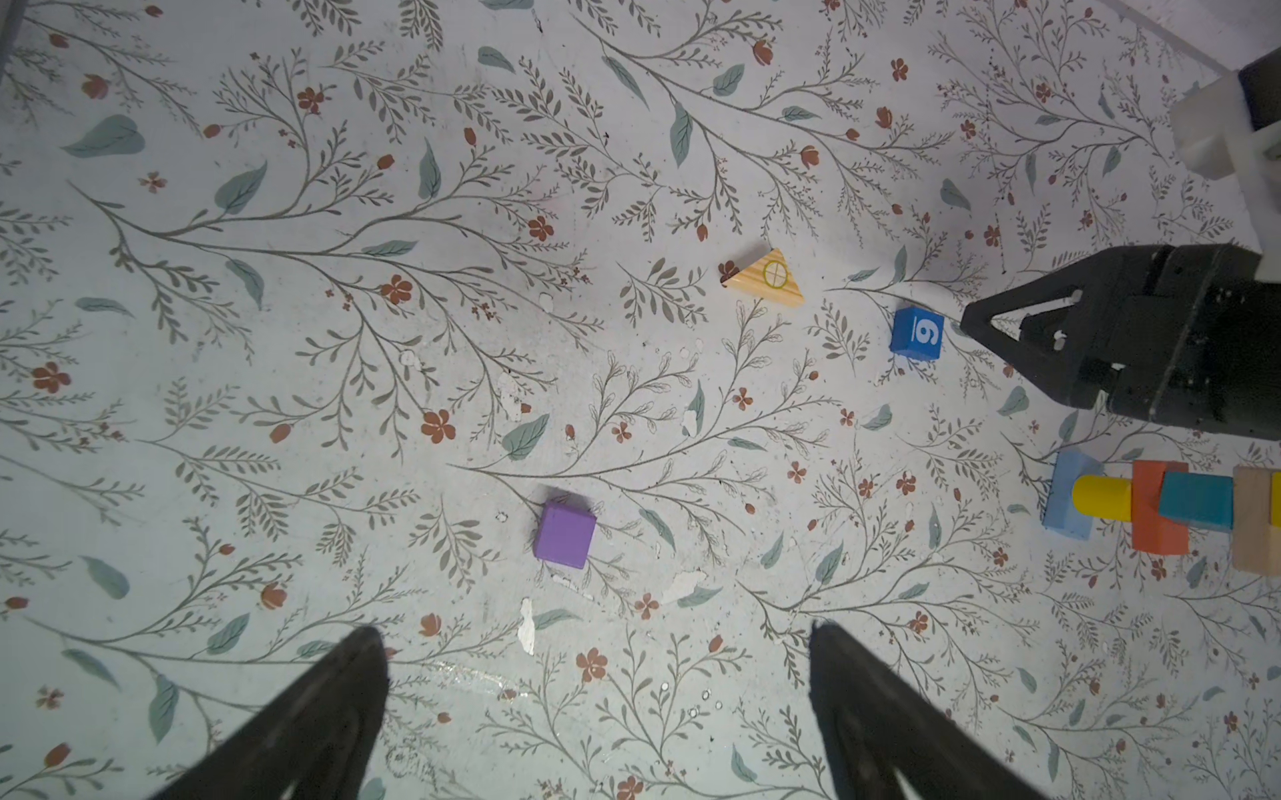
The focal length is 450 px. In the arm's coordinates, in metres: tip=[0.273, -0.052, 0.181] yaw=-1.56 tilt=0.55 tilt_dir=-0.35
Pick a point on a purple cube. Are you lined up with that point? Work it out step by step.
Purple cube: pixel (565, 533)
Spot straight below the gripper: (536, 500)
Error right in the picture ≈ 0.016 m
Error up in the picture ≈ -0.015 m
Picture right, in the arm's axes = (cos(yaw), sin(yaw)) = (cos(-1.56), sin(-1.56)) = (0.011, -1.000)
Picture up, in the arm's axes = (-sin(yaw), cos(yaw)) = (1.000, 0.011)
Move = error right * picture right + error up * picture up = 0.016 * (0.011, -1.000) + (-0.015) * (1.000, 0.011) = (-0.015, -0.016) m
New position = tip + move = (0.273, -0.052) + (-0.015, -0.016) = (0.258, -0.068) m
Distance to move = sqrt((-0.015)^2 + (-0.016)^2) = 0.022 m
Lined up (within 0.02 m)? 0.022 >= 0.02, so no
